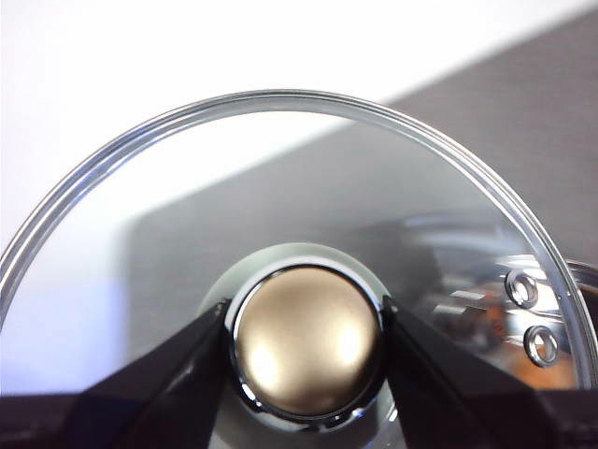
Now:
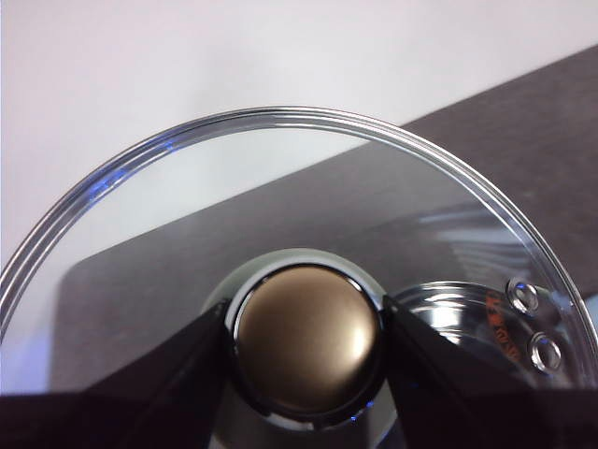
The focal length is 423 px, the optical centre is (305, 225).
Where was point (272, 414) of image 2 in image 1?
moved
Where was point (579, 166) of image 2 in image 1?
out of view
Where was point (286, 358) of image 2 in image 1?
moved
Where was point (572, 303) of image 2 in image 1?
moved
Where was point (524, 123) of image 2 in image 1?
out of view
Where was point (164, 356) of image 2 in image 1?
on the gripper
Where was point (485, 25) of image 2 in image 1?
out of view
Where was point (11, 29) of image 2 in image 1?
out of view
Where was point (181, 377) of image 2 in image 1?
on the gripper
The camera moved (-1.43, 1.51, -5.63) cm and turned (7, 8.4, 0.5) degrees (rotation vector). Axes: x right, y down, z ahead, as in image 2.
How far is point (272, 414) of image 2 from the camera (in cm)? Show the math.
Same point in image 1: it moved, so can't triangulate
Estimated depth ≈ 10.5 cm
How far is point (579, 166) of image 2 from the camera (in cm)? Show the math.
Same point in image 1: out of view, so can't triangulate
Estimated depth ≈ 67.0 cm
